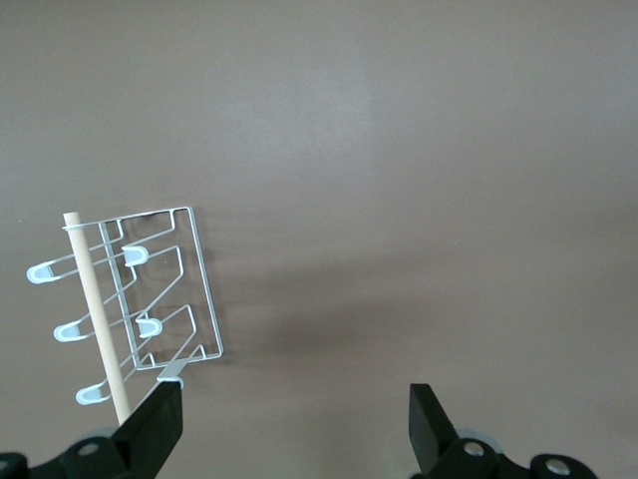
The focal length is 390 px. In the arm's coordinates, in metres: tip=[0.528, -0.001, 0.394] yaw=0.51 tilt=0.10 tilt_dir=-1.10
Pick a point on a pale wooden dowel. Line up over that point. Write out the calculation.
Pale wooden dowel: at (72, 219)
Spot straight below the gripper: (315, 235)
Error right in the picture: about -0.235 m
Error up in the picture: about 0.050 m
Picture right, in the arm's axes = (cos(yaw), sin(yaw)) = (cos(0.51), sin(0.51)) = (0.873, 0.488)
Picture up, in the arm's axes = (-sin(yaw), cos(yaw)) = (-0.488, 0.873)
Move = error right * picture right + error up * picture up = -0.235 * (0.873, 0.488) + 0.050 * (-0.488, 0.873) = (-0.230, -0.071) m
New position = tip + move = (0.528, -0.001) + (-0.230, -0.071) = (0.298, -0.072) m
Distance to move = sqrt((-0.230)^2 + (-0.071)^2) = 0.241 m
Lined up already (within 0.02 m)? 0.241 >= 0.02, so no
